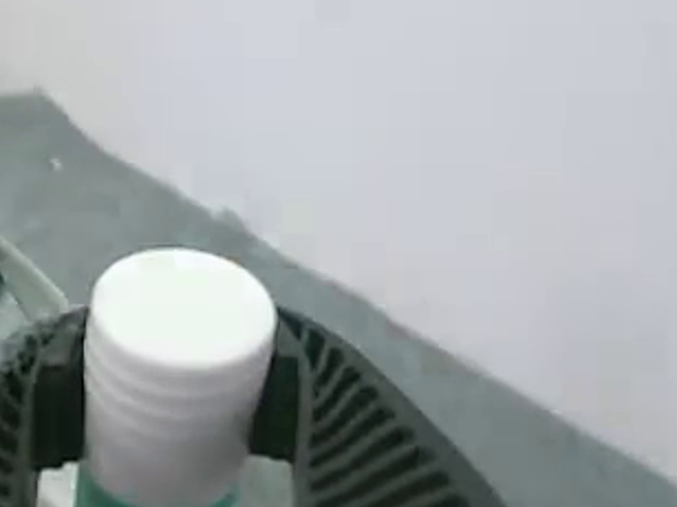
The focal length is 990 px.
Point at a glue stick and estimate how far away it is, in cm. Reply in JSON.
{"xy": [177, 349], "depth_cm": 10.8}
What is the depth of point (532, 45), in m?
0.565
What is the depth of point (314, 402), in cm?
10.7
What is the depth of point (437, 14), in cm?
60.1
